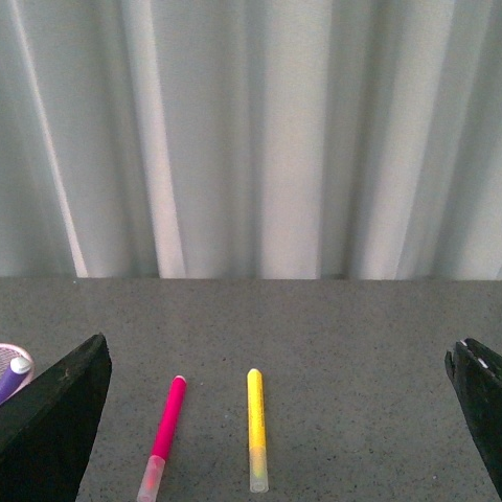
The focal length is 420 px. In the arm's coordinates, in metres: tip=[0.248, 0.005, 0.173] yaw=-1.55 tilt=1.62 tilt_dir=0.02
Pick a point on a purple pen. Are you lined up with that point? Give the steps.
Purple pen: pixel (7, 380)
Spot straight below the gripper: below the picture
Offset right in the picture ~ -0.203 m
Offset up in the picture ~ 0.174 m
Picture right, in the arm's axes = (cos(yaw), sin(yaw)) = (cos(-1.55), sin(-1.55)) = (0.021, -1.000)
Picture up, in the arm's axes = (-sin(yaw), cos(yaw)) = (1.000, 0.021)
Move = offset right * picture right + offset up * picture up = -0.203 * (0.021, -1.000) + 0.174 * (1.000, 0.021) = (0.170, 0.207) m
New position = tip + move = (0.248, 0.005) + (0.170, 0.207) = (0.418, 0.212) m
Distance to move = sqrt(0.170**2 + 0.207**2) = 0.268 m
Lined up (within 0.02 m)? 0.268 >= 0.02, so no
